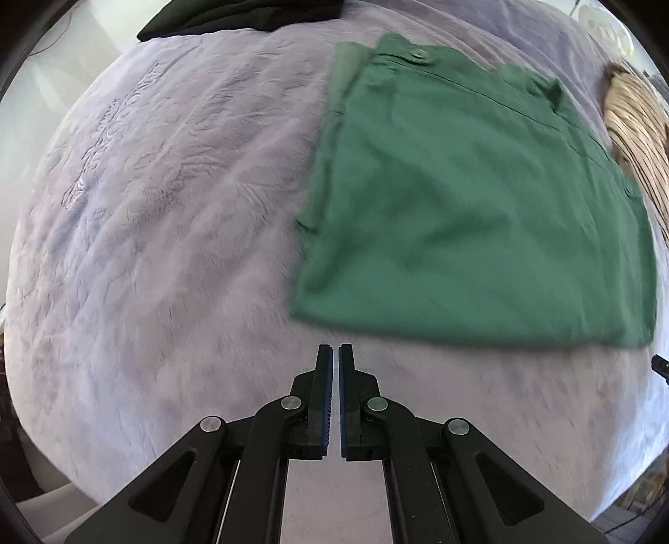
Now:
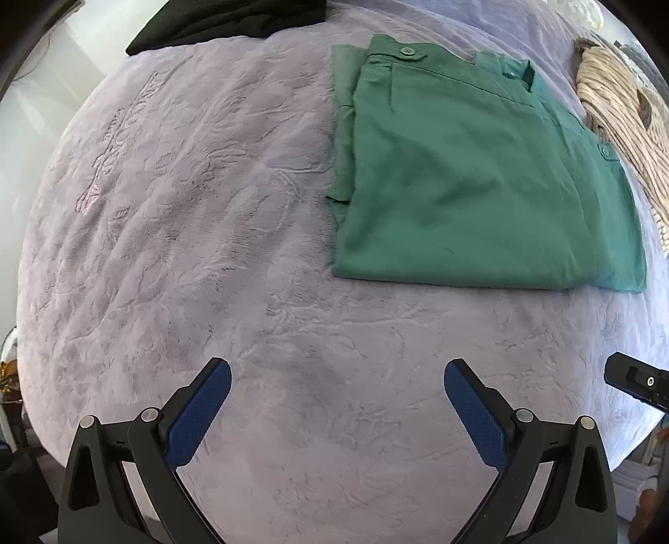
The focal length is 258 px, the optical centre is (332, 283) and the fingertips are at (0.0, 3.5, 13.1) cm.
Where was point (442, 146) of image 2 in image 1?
[446, 171]
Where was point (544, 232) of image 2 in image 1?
[553, 285]
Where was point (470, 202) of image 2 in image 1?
[471, 243]
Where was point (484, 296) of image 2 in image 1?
[469, 357]
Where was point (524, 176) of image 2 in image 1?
[540, 214]
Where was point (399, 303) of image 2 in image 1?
[361, 356]
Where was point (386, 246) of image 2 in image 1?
[354, 289]
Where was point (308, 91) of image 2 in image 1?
[300, 93]
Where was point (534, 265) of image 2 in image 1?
[536, 324]
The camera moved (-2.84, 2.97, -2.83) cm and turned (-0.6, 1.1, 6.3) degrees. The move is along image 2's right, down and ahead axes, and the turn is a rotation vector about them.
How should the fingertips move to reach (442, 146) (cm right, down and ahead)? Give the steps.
Match in image 1: (446, 171)
Lens distortion: too large to triangulate
Depth by eye ≈ 19.9 cm
Right of the camera ≈ 10.1 cm
Down from the camera ≈ -12.7 cm
From the fingertips = (right, down, depth) - fingertips = (10.1, -12.7, 19.9) - (0.0, 3.5, 13.1) = (10.1, -16.2, 6.8) cm
Between the fingers? no
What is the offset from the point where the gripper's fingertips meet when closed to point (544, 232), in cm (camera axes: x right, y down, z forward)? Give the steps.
Match in image 1: (553, 285)
Lens distortion: too large to triangulate
Depth by eye ≈ 18.8 cm
Right of the camera ≈ 21.0 cm
Down from the camera ≈ -5.1 cm
From the fingertips = (right, down, depth) - fingertips = (21.0, -5.1, 18.8) - (0.0, 3.5, 13.1) = (21.0, -8.6, 5.7) cm
Between the fingers? no
